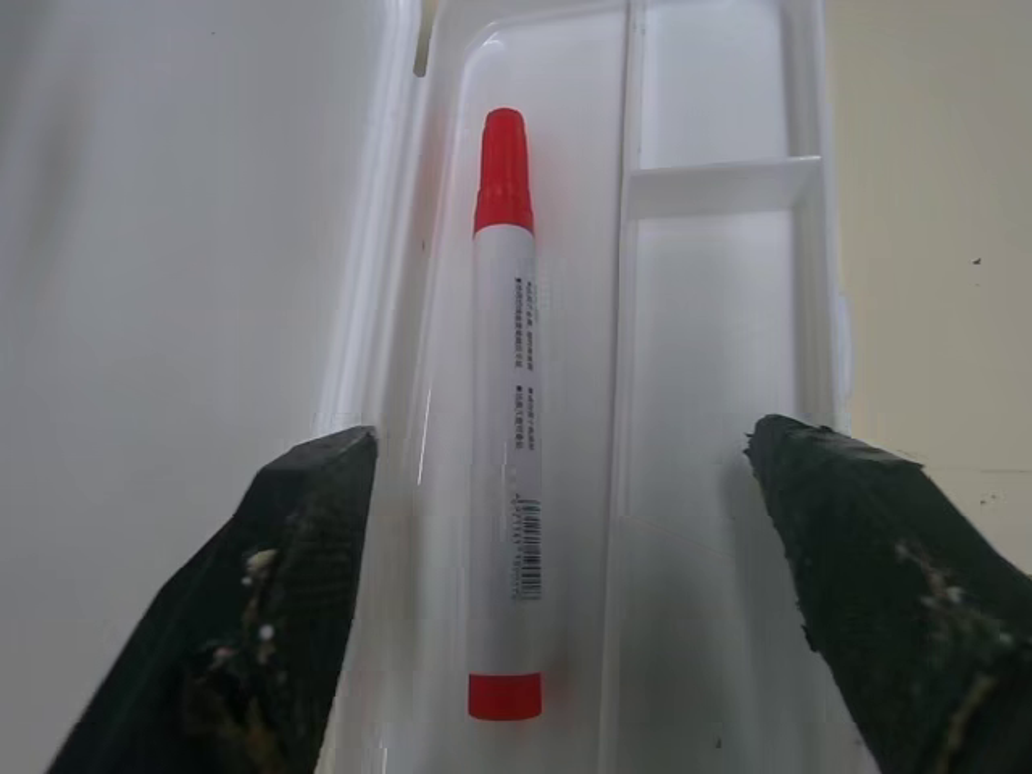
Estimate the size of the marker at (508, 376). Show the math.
Physical size ~ 13.4 cm
Endpoints: (504, 720), (512, 110)
Size in the image = sqrt((512 - 504)**2 + (720 - 110)**2) = 610 px
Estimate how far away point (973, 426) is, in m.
0.12
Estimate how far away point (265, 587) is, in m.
0.06
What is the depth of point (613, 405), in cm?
13.6
